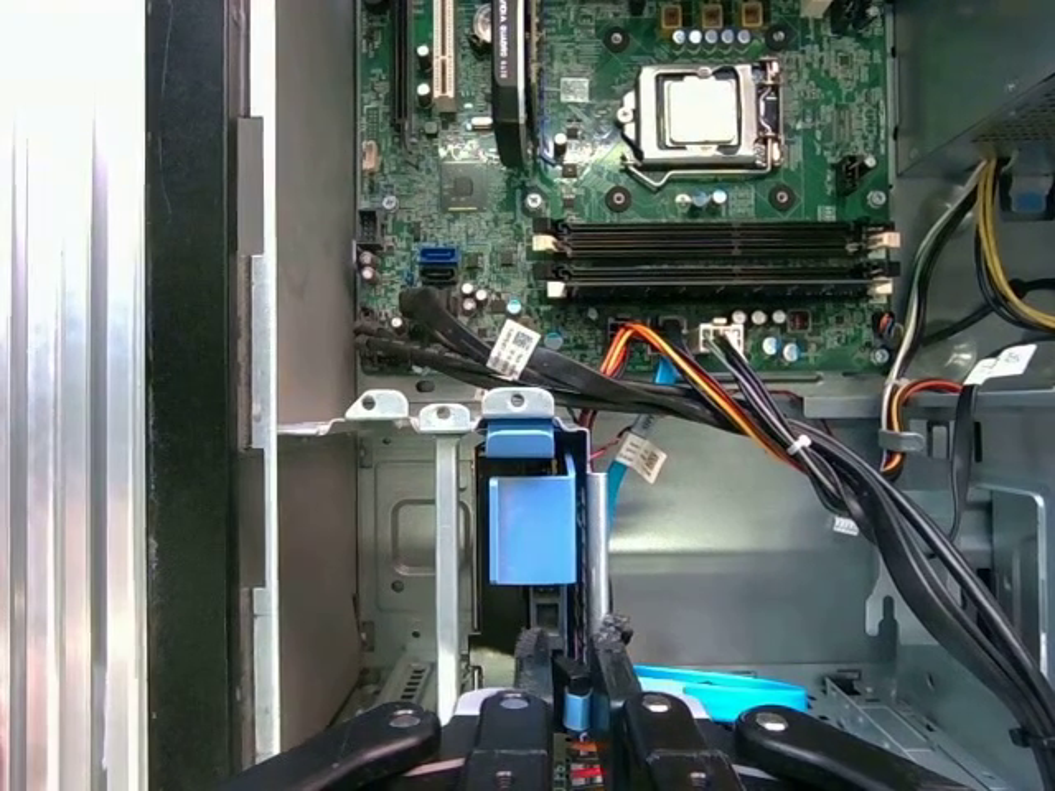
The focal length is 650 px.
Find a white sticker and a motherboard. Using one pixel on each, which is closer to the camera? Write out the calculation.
White sticker: pixel (515, 345), depth ≈ 22.8 cm
Motherboard: pixel (584, 165), depth ≈ 30.0 cm
Compare the depths: 22.8 < 30.0
Closer to the camera: white sticker
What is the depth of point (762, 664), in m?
0.316
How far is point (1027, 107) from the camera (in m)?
0.240
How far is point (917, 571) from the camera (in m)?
0.200
